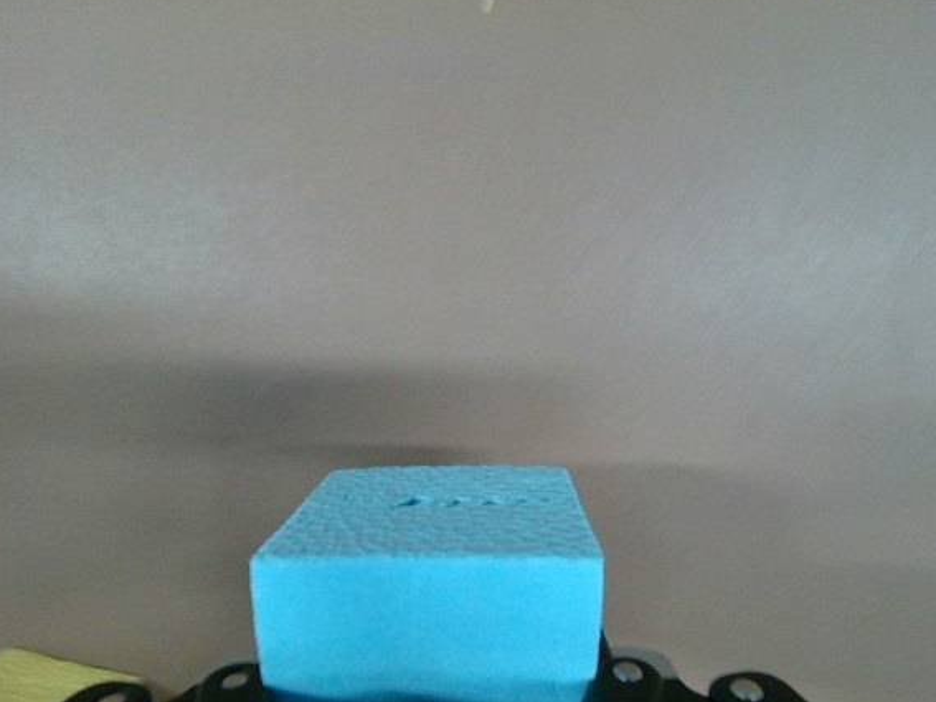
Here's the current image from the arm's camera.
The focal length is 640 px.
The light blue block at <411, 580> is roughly 5.8 centimeters across.
